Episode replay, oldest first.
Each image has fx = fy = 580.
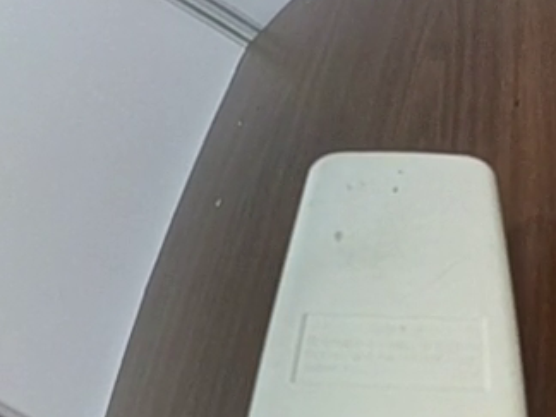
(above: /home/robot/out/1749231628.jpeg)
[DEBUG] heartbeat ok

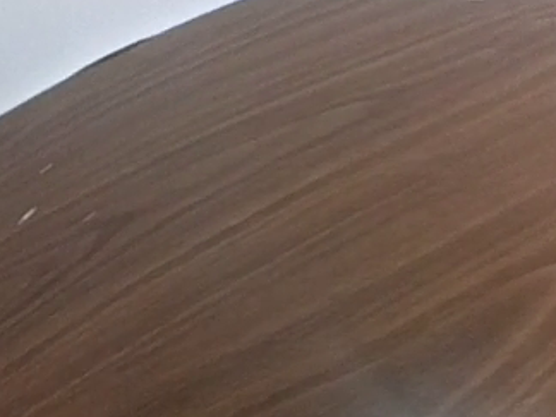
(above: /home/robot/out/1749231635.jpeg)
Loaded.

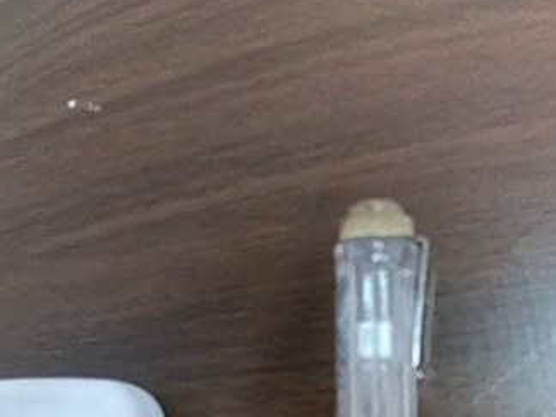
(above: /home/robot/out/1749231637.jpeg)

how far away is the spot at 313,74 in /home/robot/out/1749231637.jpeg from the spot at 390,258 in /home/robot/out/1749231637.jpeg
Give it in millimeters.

56

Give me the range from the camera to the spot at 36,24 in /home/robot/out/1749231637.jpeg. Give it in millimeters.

178

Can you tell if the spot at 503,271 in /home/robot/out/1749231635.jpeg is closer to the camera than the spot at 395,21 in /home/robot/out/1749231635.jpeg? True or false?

True

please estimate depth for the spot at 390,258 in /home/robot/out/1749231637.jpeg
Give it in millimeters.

93

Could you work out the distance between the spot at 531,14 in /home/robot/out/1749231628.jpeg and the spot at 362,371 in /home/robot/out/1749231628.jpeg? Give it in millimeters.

193

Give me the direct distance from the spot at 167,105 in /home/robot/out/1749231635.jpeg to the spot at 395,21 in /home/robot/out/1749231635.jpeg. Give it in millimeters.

203

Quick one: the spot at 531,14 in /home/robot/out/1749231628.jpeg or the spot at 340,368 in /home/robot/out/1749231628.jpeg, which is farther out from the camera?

spot at 531,14 in /home/robot/out/1749231628.jpeg

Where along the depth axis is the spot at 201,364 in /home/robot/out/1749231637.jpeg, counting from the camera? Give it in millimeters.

114

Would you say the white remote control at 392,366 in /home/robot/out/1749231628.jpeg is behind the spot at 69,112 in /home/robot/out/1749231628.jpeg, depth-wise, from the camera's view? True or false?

False

